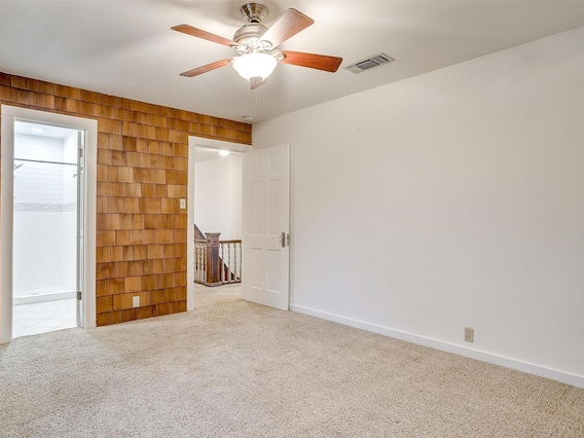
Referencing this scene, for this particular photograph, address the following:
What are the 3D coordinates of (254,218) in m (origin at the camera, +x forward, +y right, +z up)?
(5.38, -0.54, 0.01)

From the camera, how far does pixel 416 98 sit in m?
3.68

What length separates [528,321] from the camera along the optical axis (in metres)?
2.99

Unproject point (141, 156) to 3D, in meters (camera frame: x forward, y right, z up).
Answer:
(4.43, -1.81, 0.74)

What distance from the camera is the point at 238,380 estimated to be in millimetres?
2760

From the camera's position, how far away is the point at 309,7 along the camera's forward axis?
245cm

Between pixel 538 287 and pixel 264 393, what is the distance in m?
2.22

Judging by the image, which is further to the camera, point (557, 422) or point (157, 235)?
point (157, 235)

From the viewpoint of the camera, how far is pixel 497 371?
9.82 feet

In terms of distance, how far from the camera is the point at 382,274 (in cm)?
395

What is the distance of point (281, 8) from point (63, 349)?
11.2ft

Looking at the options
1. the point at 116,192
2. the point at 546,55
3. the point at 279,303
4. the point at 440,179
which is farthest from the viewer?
the point at 279,303

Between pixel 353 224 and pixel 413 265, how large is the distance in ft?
2.74

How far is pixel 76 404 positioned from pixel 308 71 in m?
3.20

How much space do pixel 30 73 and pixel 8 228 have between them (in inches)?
59.1

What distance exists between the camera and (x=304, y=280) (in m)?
4.78

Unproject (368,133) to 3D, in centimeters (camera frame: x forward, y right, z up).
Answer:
(410, 83, 93)

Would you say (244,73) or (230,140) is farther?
(230,140)

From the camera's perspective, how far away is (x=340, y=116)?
4.36m

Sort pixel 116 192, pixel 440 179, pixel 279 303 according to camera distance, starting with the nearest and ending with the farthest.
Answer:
pixel 440 179 → pixel 116 192 → pixel 279 303

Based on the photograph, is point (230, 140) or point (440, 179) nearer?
point (440, 179)

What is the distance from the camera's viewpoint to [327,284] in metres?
4.51

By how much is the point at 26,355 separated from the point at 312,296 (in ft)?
9.78
